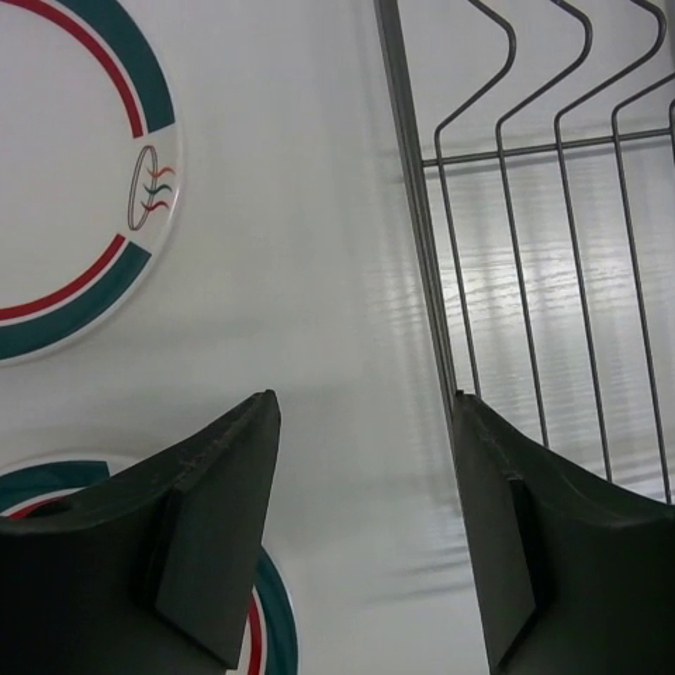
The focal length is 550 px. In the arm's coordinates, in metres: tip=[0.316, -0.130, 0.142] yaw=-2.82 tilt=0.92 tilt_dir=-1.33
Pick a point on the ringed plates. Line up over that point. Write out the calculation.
Ringed plates: at (31, 184)
Where the gripper would land: (346, 385)
Gap right in the picture: about -0.150 m
Gap up in the picture: about 0.098 m
Picture right, in the arm's axes = (cos(yaw), sin(yaw)) = (cos(-2.82), sin(-2.82)) = (-0.949, -0.316)
Picture up, in the arm's axes = (-sin(yaw), cos(yaw)) = (0.316, -0.949)
Move = gap right * picture right + gap up * picture up = -0.150 * (-0.949, -0.316) + 0.098 * (0.316, -0.949) = (0.173, -0.046) m
Target = tip + move = (0.316, -0.130) + (0.173, -0.046) = (0.489, -0.176) m
Length of the move = sqrt(0.173^2 + (-0.046)^2) = 0.179 m
Lined up before moving (within 0.02 m)? 0.179 >= 0.02, so no
